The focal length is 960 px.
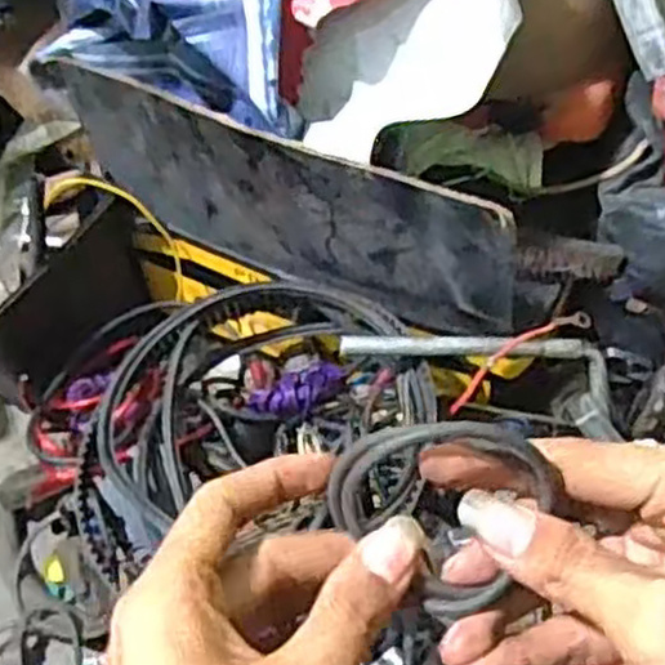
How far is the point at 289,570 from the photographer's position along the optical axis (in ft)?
1.044

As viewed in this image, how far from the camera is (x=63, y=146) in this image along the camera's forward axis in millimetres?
915

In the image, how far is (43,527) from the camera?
34.48 inches

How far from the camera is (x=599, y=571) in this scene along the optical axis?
275 millimetres

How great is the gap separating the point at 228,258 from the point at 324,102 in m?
0.198

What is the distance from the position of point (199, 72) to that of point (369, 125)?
0.580 ft

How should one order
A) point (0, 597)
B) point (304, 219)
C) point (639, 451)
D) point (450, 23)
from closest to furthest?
point (639, 451), point (450, 23), point (304, 219), point (0, 597)

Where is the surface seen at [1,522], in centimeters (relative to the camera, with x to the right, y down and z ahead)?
(-29.7, 16.9, 87.7)

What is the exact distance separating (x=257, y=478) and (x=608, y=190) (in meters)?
0.570

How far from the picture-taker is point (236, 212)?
2.671 ft

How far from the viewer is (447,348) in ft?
2.534

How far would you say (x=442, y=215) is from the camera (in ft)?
2.278

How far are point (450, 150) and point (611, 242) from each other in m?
0.173

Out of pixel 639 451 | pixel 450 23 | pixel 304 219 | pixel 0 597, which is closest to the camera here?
pixel 639 451

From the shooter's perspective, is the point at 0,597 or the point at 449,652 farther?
the point at 0,597

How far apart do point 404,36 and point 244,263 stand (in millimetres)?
274

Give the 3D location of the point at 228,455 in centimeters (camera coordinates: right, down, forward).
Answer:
(-8.7, 10.3, 81.8)

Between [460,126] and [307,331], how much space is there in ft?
0.789

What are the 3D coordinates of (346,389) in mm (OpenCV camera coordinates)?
(12, 50, 860)

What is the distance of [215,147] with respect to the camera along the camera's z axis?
75.4cm

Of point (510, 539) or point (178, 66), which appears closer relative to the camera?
point (510, 539)

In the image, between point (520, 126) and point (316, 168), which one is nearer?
point (316, 168)

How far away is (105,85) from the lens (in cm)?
77.8
